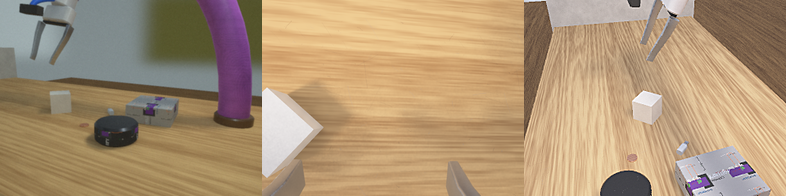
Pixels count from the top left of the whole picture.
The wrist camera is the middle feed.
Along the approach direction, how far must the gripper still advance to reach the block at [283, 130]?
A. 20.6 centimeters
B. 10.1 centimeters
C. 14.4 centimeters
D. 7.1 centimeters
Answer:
D
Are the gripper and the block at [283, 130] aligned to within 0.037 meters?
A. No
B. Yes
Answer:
A
